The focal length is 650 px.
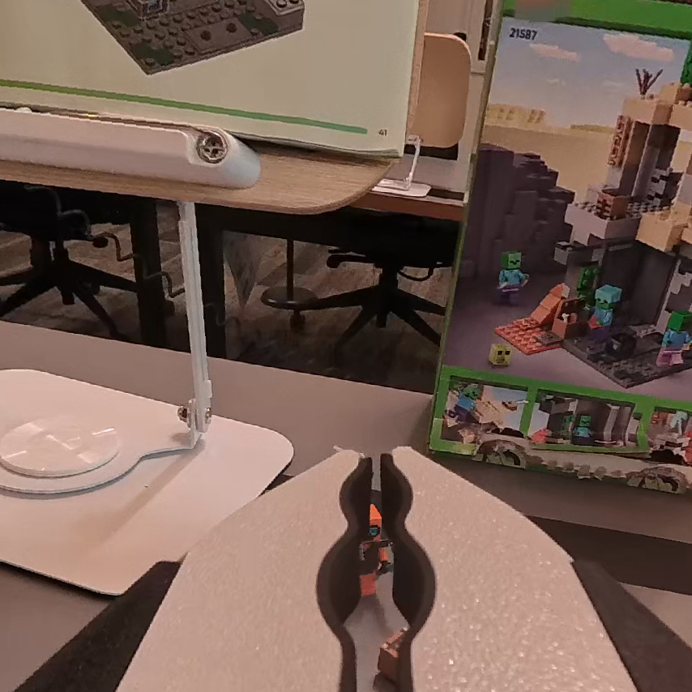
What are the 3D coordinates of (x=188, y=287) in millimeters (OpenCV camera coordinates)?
(-75, -22, 337)

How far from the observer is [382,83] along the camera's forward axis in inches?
11.25

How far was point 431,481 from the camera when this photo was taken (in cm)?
11.1

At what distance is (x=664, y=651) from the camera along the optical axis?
7.2 centimetres

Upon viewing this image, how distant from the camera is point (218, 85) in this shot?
284 mm

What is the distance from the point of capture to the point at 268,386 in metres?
0.488

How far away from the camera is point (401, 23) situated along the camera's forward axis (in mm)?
289

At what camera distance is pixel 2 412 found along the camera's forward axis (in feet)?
1.333

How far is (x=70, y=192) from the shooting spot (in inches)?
85.24

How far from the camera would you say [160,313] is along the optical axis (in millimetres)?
2161
